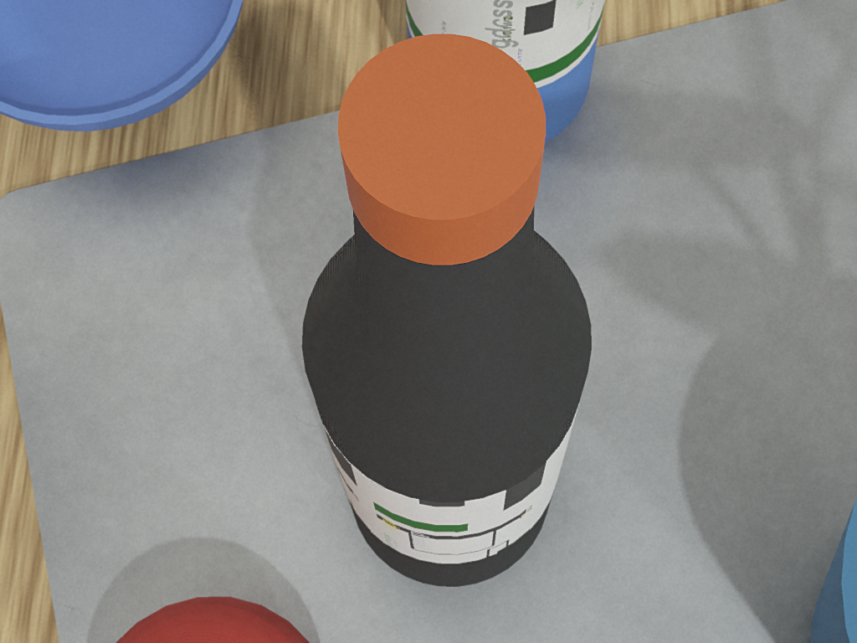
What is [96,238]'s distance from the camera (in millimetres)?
448

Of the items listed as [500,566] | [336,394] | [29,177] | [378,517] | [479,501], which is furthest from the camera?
[29,177]

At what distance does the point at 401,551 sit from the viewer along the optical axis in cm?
36.9

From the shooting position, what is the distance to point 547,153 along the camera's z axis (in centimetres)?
45.5

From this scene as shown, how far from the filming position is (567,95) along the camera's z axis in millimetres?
434

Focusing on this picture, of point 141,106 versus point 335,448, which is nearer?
point 335,448

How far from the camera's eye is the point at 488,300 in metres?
0.23

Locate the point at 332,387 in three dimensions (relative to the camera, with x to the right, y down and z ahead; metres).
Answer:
(-0.019, 0.013, 0.275)

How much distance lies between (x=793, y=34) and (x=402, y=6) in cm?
13.2

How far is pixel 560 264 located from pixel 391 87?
84mm

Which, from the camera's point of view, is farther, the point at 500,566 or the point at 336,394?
the point at 500,566

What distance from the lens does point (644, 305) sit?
43.7 centimetres

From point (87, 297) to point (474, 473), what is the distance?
204 millimetres

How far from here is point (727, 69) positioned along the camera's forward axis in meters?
0.46

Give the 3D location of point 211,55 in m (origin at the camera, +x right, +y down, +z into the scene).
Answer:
(-0.068, -0.083, 0.435)

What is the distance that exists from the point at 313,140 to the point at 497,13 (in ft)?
0.33

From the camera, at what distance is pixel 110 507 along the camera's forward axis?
41.8cm

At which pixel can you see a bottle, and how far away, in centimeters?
(446, 315), 23.2 centimeters
